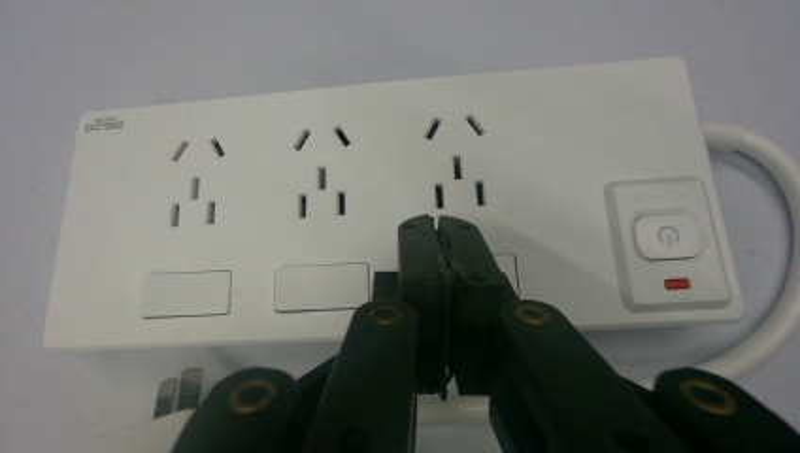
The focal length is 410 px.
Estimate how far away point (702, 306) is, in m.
0.114
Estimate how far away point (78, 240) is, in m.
0.139
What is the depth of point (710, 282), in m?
0.114
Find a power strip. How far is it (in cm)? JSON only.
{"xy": [378, 189], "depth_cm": 13.2}
